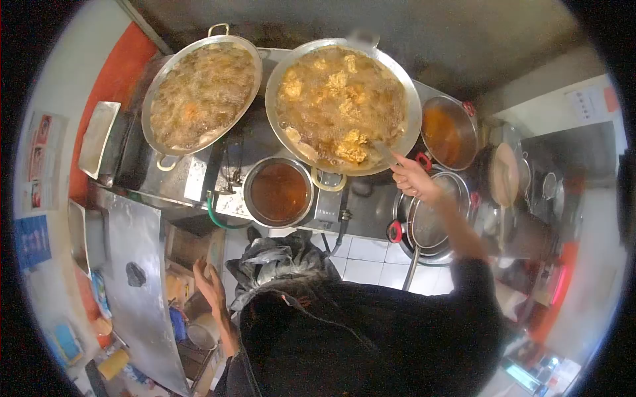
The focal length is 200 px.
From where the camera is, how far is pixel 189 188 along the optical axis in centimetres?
67.6

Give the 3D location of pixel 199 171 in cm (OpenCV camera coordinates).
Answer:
(-49.3, -11.2, 68.5)

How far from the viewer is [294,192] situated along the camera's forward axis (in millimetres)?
727

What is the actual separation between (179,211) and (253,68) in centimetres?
89.4

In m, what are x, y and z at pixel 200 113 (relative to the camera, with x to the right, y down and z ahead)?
(-0.394, -0.275, 0.515)

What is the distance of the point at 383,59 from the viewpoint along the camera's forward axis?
1.894 feet

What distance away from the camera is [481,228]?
2.641ft

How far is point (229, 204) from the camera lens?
760mm

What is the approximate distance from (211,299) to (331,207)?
50.8cm

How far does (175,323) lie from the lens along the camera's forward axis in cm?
98.0

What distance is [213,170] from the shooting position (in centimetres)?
73.5

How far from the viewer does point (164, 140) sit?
0.51 meters

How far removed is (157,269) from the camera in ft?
1.77

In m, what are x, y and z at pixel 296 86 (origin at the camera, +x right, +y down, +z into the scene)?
(-0.082, -0.336, 0.535)

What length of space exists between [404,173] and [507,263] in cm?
144.0

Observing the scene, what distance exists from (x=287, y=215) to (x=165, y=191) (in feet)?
2.10
